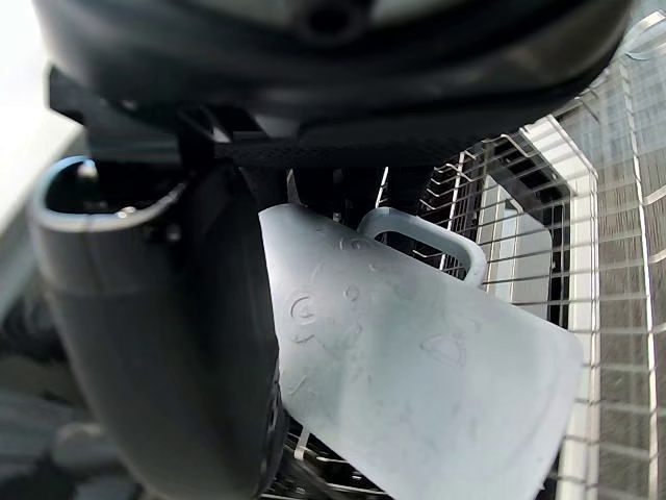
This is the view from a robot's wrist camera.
Distance, the cup at (416, 386) to the surface at (234, 130)? In mm, please. No need to be exact. Digits only. Answer: 70
Along the viewing direction, how far away is the surface at (461, 175)? In mm, please. No need to be exact. Digits only. Answer: 383
What distance separates the cup at (416, 386) from the camera? In mm, please. No need to be exact. Digits only. Answer: 76
